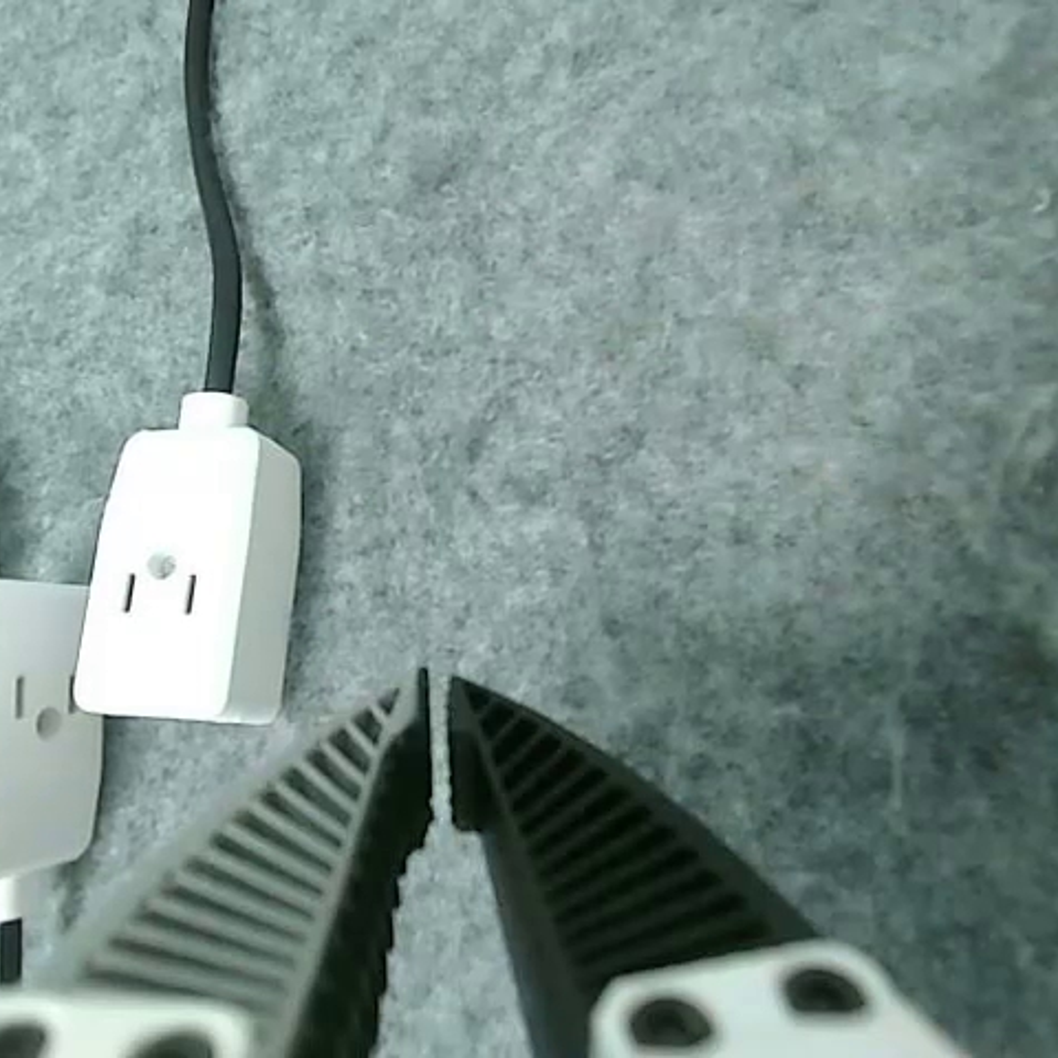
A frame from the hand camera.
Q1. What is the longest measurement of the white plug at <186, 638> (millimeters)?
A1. 57 mm

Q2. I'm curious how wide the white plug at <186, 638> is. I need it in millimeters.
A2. 34 mm

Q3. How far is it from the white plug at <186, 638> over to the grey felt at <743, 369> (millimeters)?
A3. 101 mm

